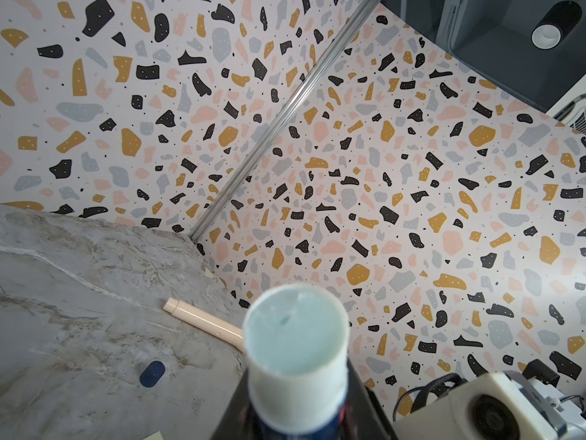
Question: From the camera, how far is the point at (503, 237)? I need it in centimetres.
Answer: The depth is 61.0 centimetres.

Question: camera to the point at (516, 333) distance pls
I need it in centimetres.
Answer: Estimated at 56.2 centimetres.

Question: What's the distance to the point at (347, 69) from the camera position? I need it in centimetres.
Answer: The point at (347, 69) sits about 80.1 centimetres away.

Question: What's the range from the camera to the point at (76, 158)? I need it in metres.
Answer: Somewhere near 0.510 metres.

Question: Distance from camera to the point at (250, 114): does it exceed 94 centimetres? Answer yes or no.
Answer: no

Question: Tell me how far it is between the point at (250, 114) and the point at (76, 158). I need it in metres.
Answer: Close to 0.421 metres.

